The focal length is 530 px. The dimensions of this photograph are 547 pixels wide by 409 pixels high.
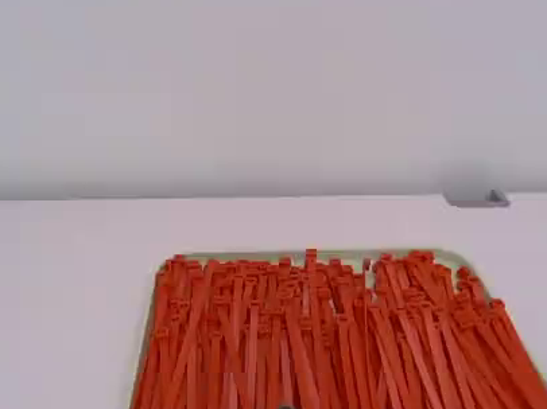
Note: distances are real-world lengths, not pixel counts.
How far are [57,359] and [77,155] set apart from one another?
273 millimetres

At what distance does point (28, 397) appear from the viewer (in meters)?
0.318

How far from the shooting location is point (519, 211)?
1.802 ft

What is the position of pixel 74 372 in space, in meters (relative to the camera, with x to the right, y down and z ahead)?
(-0.132, 0.111, 0.338)

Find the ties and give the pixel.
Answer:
[367,380]

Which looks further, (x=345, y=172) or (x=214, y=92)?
(x=345, y=172)

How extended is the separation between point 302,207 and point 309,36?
16.7 centimetres

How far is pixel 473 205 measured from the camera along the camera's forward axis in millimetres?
561

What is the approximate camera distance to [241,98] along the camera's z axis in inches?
21.46

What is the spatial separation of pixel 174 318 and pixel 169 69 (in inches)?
10.56

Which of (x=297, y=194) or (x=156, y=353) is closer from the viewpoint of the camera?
(x=156, y=353)

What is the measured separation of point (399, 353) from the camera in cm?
34.9

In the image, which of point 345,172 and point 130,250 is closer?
point 130,250

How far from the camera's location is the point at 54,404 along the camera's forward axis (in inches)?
12.36

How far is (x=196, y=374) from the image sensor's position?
0.326 metres

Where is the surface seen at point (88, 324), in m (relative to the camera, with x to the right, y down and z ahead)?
(-0.136, 0.089, 0.379)

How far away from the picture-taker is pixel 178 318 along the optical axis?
1.208 ft

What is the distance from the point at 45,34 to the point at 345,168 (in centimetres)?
32.9
